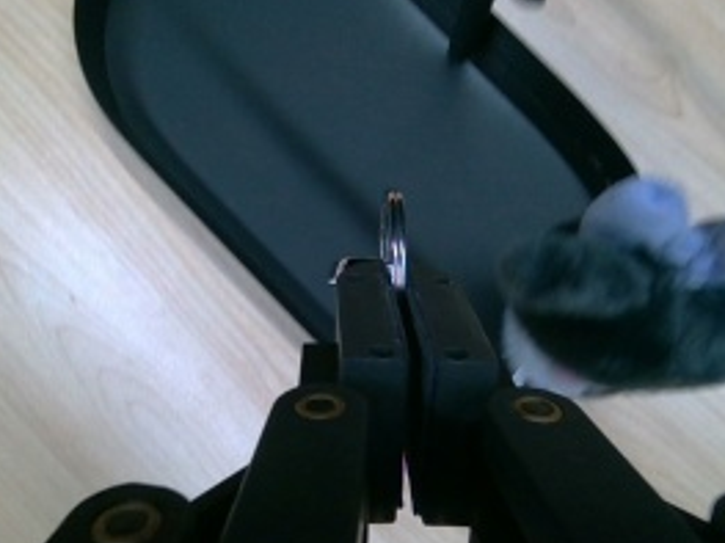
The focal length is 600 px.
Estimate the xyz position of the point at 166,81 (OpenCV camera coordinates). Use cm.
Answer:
(-9.5, -9.2, 29.0)

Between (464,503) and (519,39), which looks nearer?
(464,503)

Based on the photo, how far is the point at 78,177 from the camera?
29.1 centimetres

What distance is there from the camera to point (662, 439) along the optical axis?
0.28 metres

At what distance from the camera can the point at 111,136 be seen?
0.29 m

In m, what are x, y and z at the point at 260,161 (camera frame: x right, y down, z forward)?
(-0.049, -0.053, 0.289)

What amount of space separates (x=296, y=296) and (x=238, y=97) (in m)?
0.10

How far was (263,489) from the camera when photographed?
2.30 inches

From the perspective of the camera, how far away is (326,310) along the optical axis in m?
0.29

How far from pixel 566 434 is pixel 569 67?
261mm

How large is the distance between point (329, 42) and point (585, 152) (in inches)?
5.17

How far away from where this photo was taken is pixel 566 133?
0.932 ft

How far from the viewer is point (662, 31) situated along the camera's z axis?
0.953 feet

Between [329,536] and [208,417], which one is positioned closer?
[329,536]

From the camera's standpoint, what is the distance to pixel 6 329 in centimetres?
28.9

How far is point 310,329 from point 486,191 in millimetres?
106

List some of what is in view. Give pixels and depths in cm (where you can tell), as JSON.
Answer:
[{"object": "dark tray floor", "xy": [312, 128], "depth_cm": 28.9}, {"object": "small metal key ring", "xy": [390, 238]}]

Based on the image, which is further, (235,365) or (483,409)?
(235,365)
